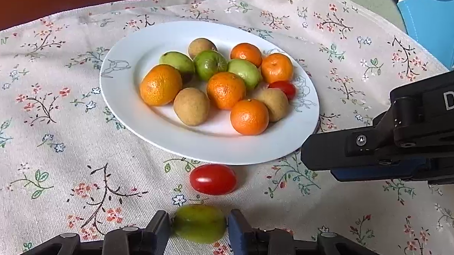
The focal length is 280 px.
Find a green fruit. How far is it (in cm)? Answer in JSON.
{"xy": [196, 222], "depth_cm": 15.1}
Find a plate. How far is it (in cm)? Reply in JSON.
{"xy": [213, 140], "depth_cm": 20.7}
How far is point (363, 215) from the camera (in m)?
0.190
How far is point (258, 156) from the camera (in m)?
0.200
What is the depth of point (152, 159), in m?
0.199
